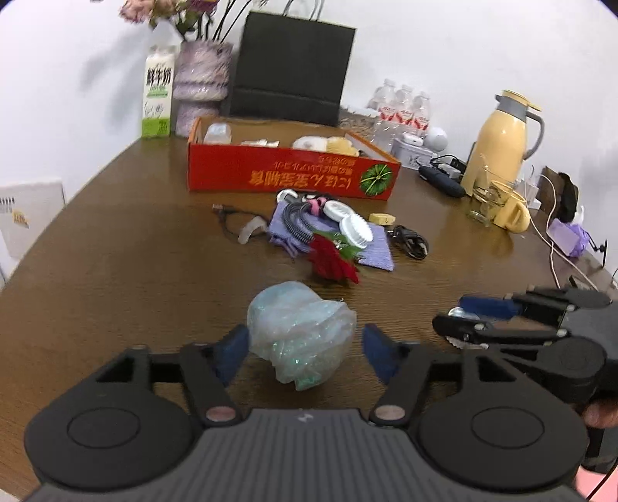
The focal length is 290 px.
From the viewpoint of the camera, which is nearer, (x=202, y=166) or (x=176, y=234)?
(x=176, y=234)

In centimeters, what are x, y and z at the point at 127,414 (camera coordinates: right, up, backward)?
(-4.2, -3.7, -5.0)

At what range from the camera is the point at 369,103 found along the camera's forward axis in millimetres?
720

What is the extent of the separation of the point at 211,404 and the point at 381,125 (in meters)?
0.799

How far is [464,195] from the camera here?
0.608m

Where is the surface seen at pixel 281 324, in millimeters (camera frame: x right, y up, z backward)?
(-13, -34, -145)

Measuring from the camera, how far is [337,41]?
0.514m

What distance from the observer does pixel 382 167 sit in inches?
16.79

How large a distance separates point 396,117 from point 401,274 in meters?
0.597

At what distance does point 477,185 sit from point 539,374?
0.498m

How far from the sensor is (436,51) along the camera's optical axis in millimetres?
629

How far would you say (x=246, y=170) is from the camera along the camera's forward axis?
0.371 meters

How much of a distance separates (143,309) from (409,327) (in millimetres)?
225

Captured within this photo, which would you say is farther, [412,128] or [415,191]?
[412,128]

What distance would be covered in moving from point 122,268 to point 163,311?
2.85 inches

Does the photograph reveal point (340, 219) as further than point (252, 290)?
Yes

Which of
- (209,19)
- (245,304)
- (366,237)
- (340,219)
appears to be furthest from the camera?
(209,19)

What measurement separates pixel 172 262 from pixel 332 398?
18.5cm

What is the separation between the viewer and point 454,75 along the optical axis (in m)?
0.679

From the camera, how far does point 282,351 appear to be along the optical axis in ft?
0.462

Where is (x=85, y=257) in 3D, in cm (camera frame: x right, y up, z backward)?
(-22.3, 0.1, -22.8)

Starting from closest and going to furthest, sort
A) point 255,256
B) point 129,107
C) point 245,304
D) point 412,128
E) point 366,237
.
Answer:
point 245,304
point 255,256
point 366,237
point 129,107
point 412,128

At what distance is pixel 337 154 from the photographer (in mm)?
393
